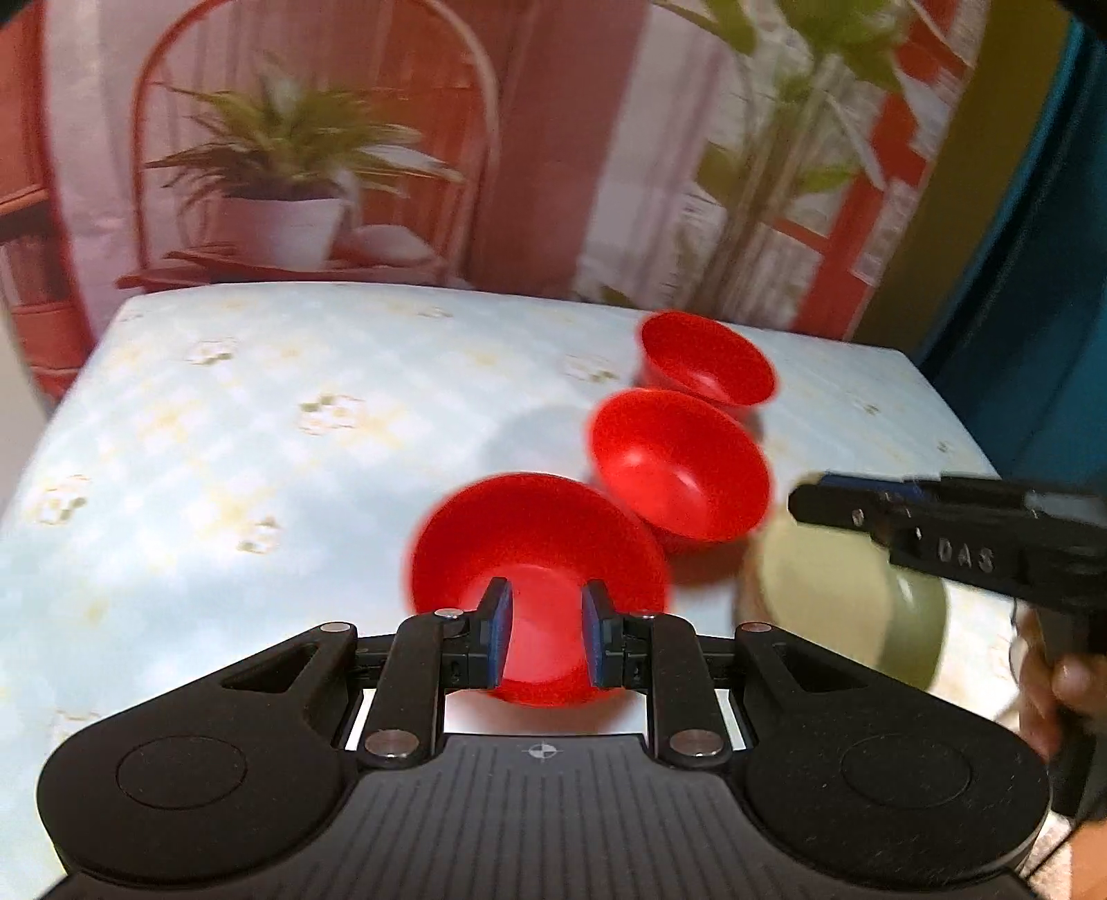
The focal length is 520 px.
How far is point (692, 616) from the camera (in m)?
0.282
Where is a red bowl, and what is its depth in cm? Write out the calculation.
Position in the image: (670, 457)
Edge pixels: (610, 397), (748, 531)
Apparent size = √((748 − 610)² + (531 − 397)²) = 192 px
Real size ≈ 11.8 cm
Distance from the camera = focal length × real size / apparent size = 520 × 11.8 / 192 = 32.0 cm
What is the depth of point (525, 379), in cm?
39.4
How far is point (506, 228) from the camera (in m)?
0.509
